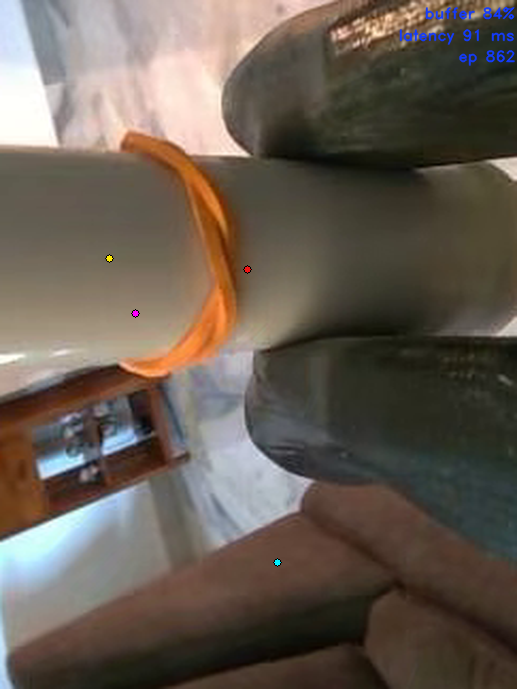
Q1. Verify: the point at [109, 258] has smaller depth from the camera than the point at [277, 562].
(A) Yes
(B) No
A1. A

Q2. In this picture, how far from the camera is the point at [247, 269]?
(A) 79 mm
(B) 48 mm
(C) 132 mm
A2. A

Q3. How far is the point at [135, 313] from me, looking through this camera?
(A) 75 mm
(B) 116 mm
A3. A

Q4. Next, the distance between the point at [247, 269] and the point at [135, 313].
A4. 12 mm

